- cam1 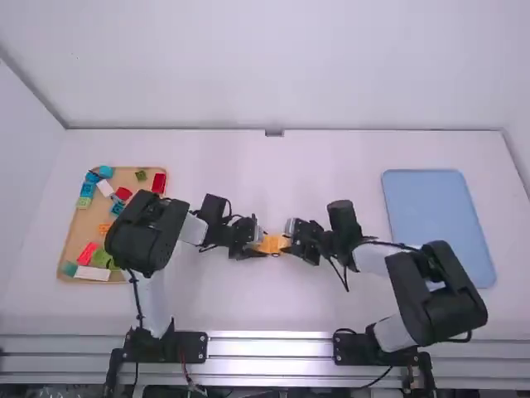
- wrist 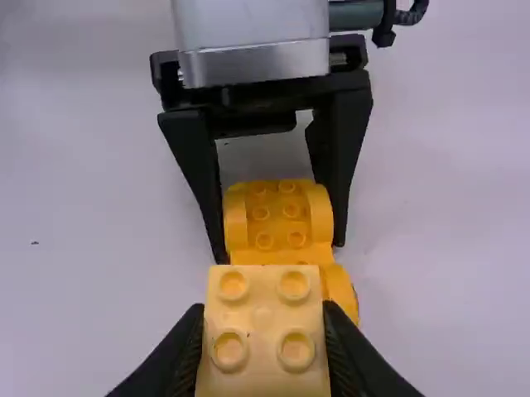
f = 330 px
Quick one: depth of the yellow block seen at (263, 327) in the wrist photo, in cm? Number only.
8.5

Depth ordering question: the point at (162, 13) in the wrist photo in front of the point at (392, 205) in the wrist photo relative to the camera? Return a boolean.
false

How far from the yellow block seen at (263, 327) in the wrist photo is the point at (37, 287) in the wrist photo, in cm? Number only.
14.9

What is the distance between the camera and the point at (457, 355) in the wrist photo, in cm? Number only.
15.9

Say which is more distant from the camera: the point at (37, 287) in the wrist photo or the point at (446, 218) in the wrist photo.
point at (446, 218) in the wrist photo

